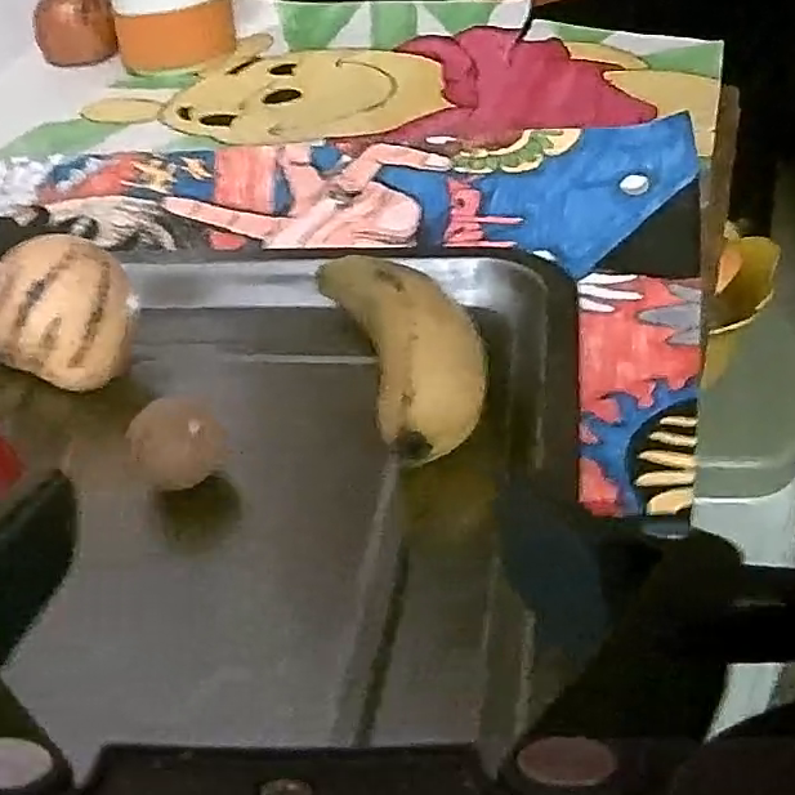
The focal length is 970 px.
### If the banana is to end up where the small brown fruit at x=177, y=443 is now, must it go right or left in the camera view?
left

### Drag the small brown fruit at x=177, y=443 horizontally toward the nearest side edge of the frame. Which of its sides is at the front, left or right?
left

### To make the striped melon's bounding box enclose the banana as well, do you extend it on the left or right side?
right

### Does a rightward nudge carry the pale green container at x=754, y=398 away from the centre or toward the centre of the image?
away from the centre

